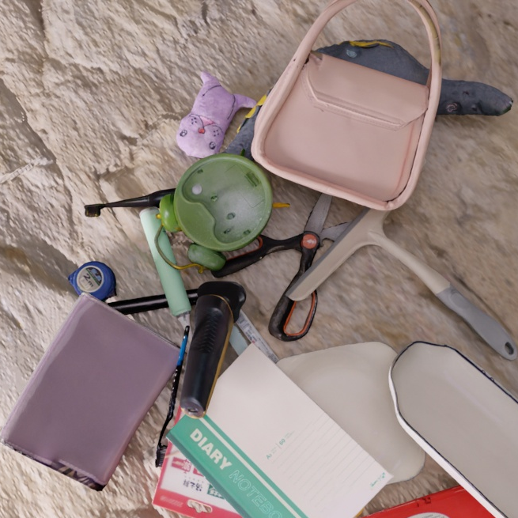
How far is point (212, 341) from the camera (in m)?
0.80
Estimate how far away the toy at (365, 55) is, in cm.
88.3
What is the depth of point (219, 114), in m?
0.92
